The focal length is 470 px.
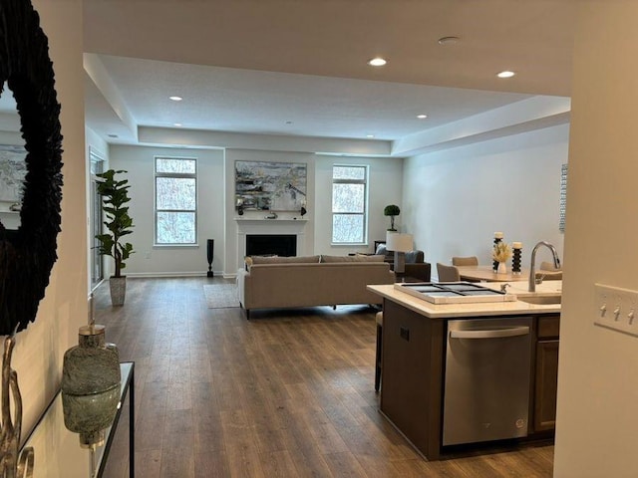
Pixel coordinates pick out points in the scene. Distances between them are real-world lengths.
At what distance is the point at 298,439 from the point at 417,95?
451cm

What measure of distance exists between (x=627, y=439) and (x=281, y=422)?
7.36ft

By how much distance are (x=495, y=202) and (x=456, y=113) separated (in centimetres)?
166

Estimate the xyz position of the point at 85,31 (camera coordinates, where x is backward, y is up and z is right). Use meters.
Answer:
(-2.95, 1.30, -1.47)

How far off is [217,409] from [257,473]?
89 centimetres

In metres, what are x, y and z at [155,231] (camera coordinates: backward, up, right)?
(-9.73, 0.15, -3.39)

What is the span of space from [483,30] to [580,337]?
6.58 feet

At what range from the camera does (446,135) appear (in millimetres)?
8055

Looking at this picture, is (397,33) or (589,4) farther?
(397,33)

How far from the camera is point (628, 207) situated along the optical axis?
4.76 ft

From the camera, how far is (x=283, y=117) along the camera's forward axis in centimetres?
753

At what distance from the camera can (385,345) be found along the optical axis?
130 inches

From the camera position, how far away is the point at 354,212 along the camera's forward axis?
10.9 metres

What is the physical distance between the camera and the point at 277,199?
32.3 ft

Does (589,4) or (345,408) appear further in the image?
(345,408)

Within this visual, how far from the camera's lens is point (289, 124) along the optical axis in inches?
326

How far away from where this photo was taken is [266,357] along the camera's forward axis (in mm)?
4598

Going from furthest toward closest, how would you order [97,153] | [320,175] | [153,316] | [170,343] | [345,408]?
[320,175] > [97,153] > [153,316] > [170,343] > [345,408]

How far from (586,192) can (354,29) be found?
1800mm

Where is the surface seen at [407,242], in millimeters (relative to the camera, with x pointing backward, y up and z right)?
(-6766, -50, 1268)

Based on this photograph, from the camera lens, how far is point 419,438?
9.33ft

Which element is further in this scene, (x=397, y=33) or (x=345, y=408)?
(x=345, y=408)

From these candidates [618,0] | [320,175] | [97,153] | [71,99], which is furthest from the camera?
[320,175]
